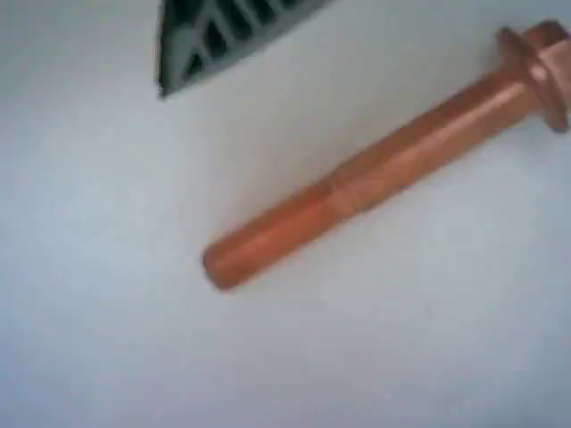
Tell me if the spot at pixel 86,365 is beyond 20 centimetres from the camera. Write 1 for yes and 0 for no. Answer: 0
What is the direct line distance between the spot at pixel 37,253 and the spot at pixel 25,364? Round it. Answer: 5 centimetres
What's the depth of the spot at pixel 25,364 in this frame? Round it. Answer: 16 centimetres
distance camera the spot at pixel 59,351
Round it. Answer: 16 centimetres
